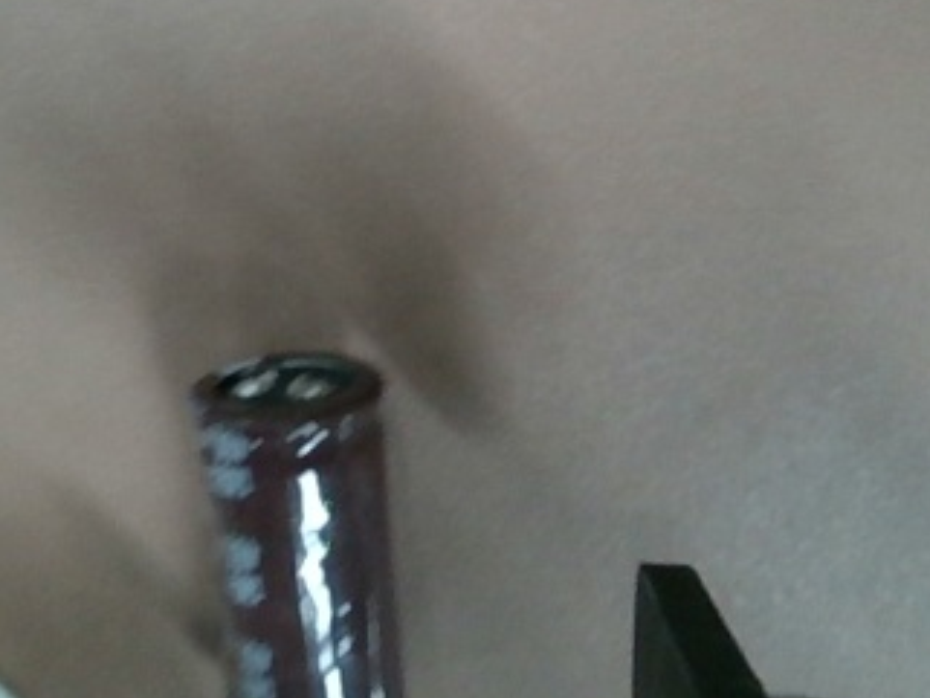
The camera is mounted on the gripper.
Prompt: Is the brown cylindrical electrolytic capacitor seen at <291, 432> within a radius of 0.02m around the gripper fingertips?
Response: nope

